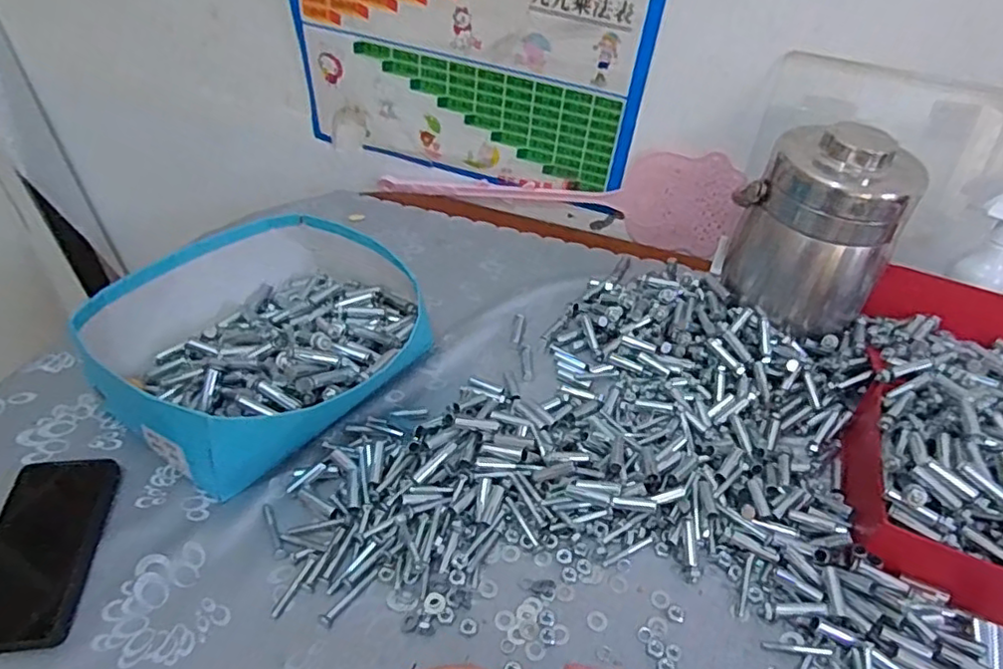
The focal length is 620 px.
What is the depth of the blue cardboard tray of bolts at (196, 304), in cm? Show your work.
Opposite edges: (125, 427), (380, 242)
Physical size ≈ 32.0 cm
Size in pixels = √((380 - 125)² + (427 - 242)²) = 315 px
Depth = focal length × physical size / size in pixels = 620 × 32.0 / 315 = 63.0 cm
